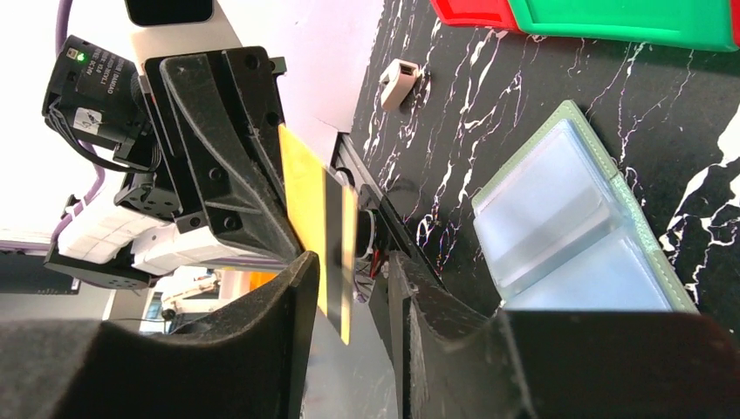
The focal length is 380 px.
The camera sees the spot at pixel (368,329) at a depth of 18.7 inches.
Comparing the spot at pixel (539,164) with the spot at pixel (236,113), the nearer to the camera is the spot at pixel (236,113).
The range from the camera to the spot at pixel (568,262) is 7.9 inches.
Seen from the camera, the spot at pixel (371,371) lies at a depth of 17.7 inches.
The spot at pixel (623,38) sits 6.4 inches from the camera.
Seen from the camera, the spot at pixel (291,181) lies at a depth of 6.1 inches.
